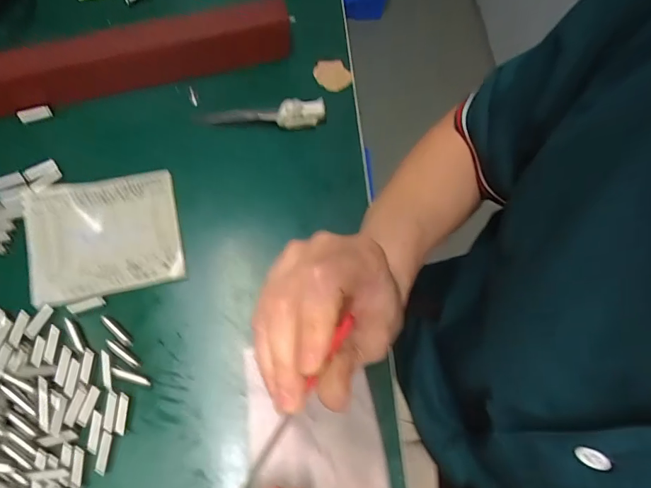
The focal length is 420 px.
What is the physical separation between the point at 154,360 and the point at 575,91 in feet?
0.946

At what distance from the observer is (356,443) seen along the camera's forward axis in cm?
26.1

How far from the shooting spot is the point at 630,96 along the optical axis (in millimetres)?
187

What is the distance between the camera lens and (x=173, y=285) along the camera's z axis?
0.965 ft

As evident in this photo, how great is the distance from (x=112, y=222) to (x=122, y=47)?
129 millimetres

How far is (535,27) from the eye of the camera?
1207 millimetres

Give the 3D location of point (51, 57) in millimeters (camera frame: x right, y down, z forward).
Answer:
(-205, -137, 314)

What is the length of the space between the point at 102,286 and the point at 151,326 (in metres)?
0.046

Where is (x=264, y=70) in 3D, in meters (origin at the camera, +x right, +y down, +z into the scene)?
(-0.055, -0.147, 0.380)

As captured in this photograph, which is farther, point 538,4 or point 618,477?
point 538,4

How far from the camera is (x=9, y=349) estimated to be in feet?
0.844

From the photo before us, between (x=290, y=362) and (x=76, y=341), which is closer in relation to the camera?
(x=290, y=362)

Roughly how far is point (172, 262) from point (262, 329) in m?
0.147

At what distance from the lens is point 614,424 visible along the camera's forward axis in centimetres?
15.9

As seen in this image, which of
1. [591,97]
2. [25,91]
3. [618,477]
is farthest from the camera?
[25,91]

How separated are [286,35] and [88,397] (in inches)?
12.19

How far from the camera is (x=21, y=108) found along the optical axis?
326 millimetres

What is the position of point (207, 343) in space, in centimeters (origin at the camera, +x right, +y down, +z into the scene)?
(-8.3, 7.0, 28.1)

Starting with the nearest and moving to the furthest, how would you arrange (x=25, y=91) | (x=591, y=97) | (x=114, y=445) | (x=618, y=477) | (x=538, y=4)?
(x=618, y=477) → (x=591, y=97) → (x=114, y=445) → (x=25, y=91) → (x=538, y=4)

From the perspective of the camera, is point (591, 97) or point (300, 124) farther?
point (300, 124)

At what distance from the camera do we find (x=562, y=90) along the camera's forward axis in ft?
0.801

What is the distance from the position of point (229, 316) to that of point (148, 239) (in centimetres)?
8.5

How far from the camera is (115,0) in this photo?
1.324ft
